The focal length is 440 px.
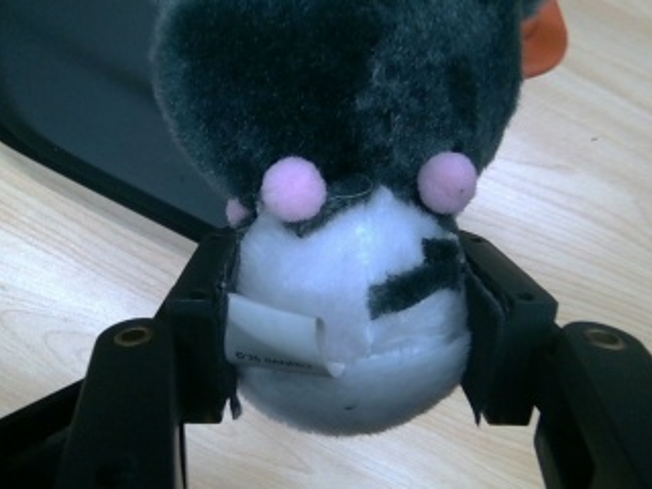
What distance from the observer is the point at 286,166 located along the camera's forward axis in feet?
0.23

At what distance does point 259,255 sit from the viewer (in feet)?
0.26

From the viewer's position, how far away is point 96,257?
25.3cm

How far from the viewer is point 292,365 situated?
7.5cm

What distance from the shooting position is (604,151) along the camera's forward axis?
274 millimetres

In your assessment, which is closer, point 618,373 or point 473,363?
point 618,373

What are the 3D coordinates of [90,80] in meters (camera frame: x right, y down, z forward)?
(-0.137, -0.096, 0.251)

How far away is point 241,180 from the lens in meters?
0.08

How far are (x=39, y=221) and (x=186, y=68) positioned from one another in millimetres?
232

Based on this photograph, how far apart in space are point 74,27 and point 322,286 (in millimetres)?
265

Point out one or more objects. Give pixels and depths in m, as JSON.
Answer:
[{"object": "plush toy", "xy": [353, 204], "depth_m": 0.074}]

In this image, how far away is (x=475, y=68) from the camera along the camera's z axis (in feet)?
0.24

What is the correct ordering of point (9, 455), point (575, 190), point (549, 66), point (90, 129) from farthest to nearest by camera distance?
point (575, 190), point (90, 129), point (549, 66), point (9, 455)

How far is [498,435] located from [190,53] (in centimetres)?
27.4

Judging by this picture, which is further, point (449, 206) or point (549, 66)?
point (549, 66)

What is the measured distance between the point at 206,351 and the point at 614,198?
0.28 meters

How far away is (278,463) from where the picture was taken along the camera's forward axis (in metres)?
0.26

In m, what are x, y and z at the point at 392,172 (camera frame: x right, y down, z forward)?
(0.011, -0.012, 0.075)
